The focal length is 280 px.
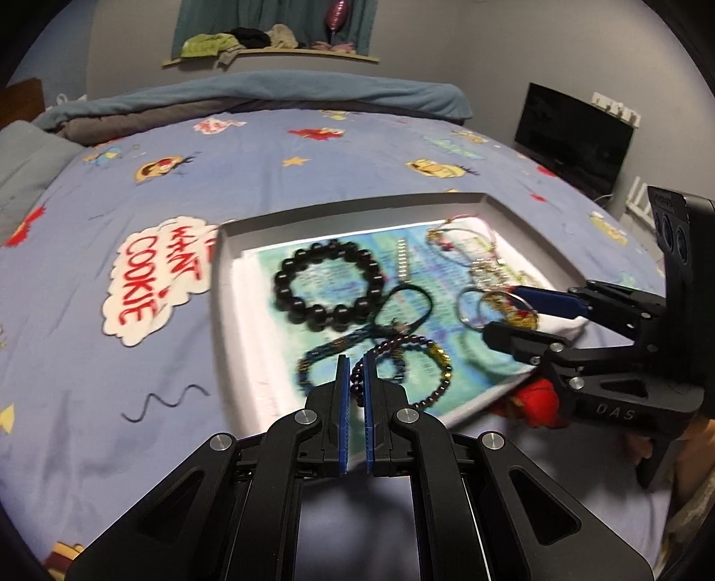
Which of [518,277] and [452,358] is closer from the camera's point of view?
[452,358]

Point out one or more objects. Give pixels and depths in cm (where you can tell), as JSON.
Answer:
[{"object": "grey tray", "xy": [358, 206], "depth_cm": 24.0}, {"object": "purple bead bracelet", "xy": [446, 370]}, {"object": "rolled blanket", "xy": [268, 94], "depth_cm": 72.0}, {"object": "black bead bracelet", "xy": [283, 279]}, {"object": "blue cartoon-print bedsheet", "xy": [134, 358], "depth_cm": 13.2}, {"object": "dark TV", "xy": [577, 134]}]

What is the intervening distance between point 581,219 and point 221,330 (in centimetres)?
64.2

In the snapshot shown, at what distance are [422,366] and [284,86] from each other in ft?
3.291

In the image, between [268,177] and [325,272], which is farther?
[268,177]

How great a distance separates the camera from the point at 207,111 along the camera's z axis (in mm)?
649

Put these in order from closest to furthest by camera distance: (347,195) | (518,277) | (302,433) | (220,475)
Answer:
1. (220,475)
2. (302,433)
3. (518,277)
4. (347,195)

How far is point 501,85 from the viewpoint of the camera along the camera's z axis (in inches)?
51.22

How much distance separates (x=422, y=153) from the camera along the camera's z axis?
19.99 inches

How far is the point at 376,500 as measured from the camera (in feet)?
0.349

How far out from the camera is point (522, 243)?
0.262m

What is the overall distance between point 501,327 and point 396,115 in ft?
3.300

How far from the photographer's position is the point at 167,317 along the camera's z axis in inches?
6.21

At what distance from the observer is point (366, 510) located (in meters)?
0.102

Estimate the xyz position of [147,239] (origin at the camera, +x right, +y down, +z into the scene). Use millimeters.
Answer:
(-208, -55, 210)

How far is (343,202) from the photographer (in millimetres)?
232

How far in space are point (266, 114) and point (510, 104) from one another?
1.609 meters

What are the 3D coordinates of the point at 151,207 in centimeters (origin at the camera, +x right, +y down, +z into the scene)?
(-25.5, -10.9, 25.8)
